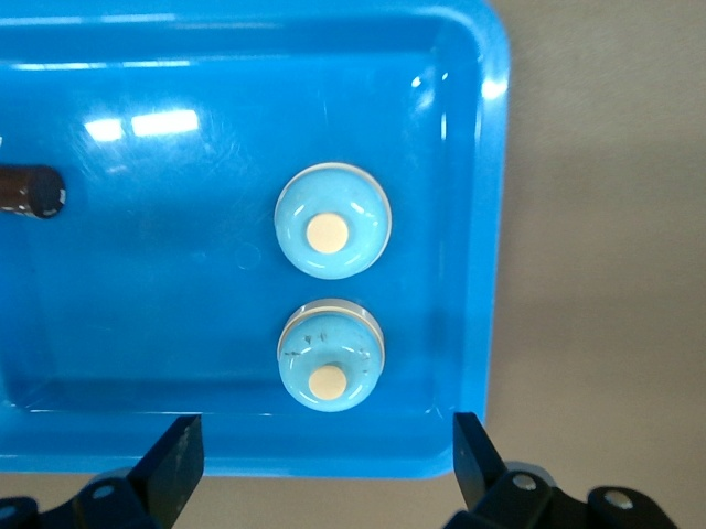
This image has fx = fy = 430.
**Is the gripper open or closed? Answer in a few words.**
The gripper is open.

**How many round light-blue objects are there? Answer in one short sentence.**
There are two round light-blue objects.

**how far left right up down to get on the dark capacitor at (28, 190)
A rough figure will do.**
16 cm left / 9 cm up

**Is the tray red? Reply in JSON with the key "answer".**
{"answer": "no"}

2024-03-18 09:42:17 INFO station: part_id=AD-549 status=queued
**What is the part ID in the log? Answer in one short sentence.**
The part ID is AD-549.

